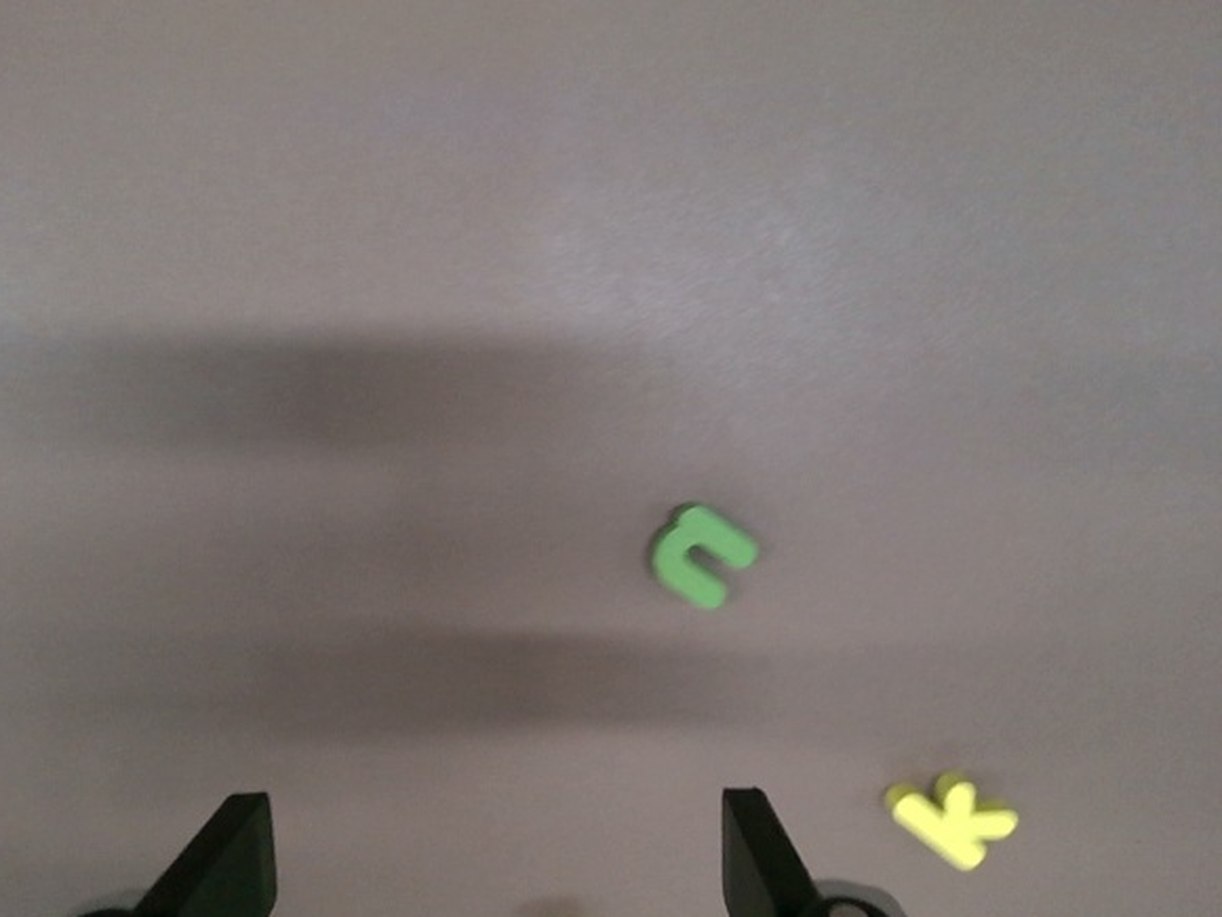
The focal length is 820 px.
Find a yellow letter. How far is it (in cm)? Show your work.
Location: (955, 821)
Edges: (902, 782), (989, 842)
Apparent size = sqrt((989 - 902)^2 + (842 - 782)^2) = 106 px
Actual size: about 3.1 cm
Depth = focal length * actual size / apparent size = 820 * 3.1 / 106 = 24.0 cm
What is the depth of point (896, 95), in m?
0.209
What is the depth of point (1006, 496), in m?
0.229
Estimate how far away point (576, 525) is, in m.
0.231
